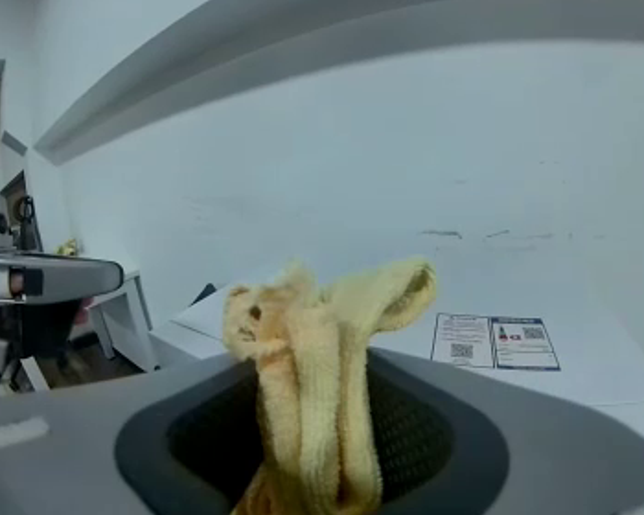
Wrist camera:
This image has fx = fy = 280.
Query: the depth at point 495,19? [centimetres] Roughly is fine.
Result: around 33 centimetres
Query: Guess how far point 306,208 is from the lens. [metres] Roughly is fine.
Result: around 0.62 metres
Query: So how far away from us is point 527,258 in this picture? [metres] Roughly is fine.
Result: around 0.44 metres
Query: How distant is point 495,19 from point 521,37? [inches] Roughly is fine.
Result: around 2 inches
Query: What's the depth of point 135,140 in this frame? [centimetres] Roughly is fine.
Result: around 87 centimetres
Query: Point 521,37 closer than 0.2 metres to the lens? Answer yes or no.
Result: no
